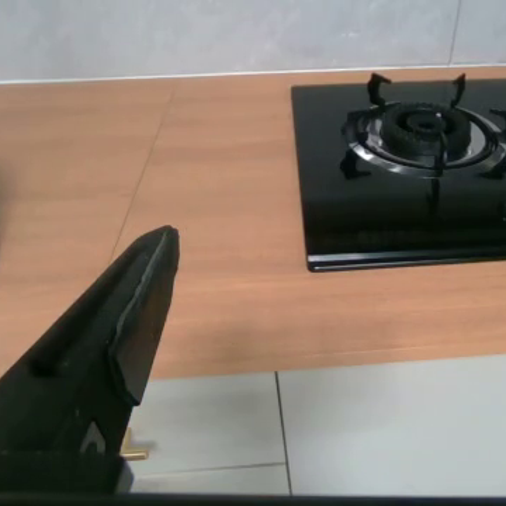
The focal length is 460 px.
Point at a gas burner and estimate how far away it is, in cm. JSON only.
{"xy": [420, 139], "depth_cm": 60.7}
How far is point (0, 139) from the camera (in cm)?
64.8
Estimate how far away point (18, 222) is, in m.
0.52
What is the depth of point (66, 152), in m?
0.62
